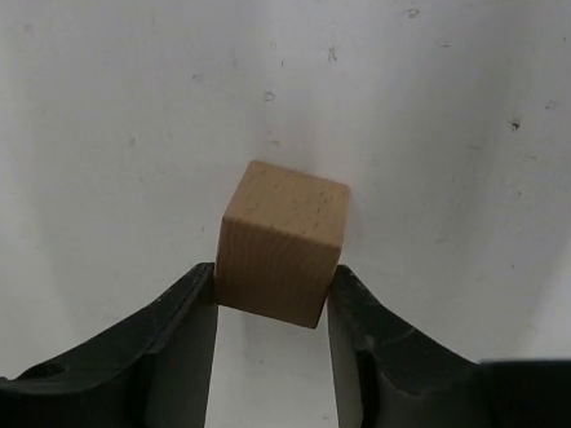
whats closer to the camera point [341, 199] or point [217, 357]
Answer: Out of point [341, 199] and point [217, 357], closest to the camera is point [341, 199].
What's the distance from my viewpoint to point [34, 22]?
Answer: Point [34, 22] lies at roughly 134 millimeters from the camera.
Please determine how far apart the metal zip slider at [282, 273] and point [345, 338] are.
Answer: I don't see the metal zip slider anywhere in the frame.
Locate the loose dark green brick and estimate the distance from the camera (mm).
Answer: I don't see a loose dark green brick.
